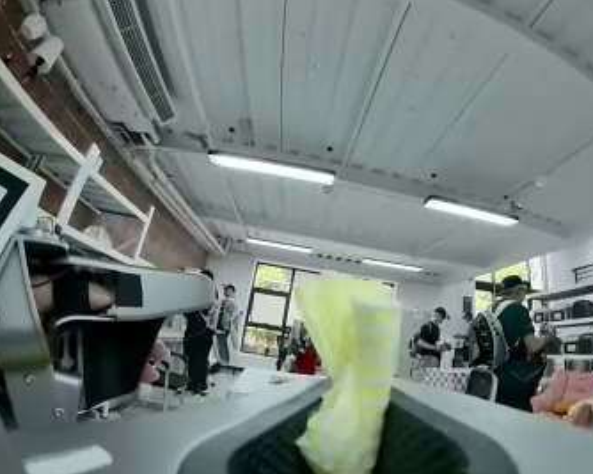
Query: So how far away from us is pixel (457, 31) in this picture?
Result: Around 116.7 cm.
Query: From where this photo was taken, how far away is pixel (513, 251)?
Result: Around 339.8 cm.
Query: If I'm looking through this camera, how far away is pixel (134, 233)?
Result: Around 250.1 cm.
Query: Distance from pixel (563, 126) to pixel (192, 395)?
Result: Around 481.4 cm.
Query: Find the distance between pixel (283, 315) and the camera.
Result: Around 522.0 cm.
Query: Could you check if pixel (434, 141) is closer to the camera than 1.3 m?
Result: No.
